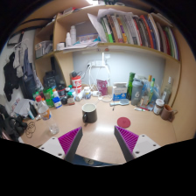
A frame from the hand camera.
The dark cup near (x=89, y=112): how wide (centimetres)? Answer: 8.5 centimetres
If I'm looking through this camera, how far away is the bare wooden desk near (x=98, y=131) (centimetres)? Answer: 42.3 centimetres
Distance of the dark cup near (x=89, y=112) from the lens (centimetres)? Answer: 43.4 centimetres
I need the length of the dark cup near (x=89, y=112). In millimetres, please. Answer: 122 millimetres
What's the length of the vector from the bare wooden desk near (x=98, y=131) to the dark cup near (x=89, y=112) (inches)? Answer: 5.0 inches
